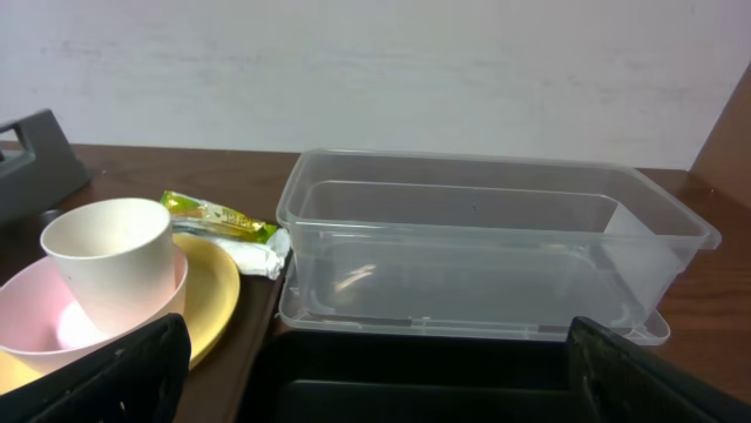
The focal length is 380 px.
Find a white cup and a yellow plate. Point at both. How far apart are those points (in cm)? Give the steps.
White cup: at (110, 269), depth ≈ 23.6 cm
Yellow plate: at (212, 294), depth ≈ 31.2 cm
Difference across the image ≈ 4.6 cm
Depth difference = 31.2 - 23.6 = 7.6 cm
Total distance = sqrt(difference across the image^2 + depth difference^2) = sqrt(4.6^2 + 7.6^2) = 8.9 cm
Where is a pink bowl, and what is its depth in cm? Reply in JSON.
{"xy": [35, 294], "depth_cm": 27.2}
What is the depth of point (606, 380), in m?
0.08
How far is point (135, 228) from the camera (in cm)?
28.2
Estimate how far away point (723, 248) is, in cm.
43.4
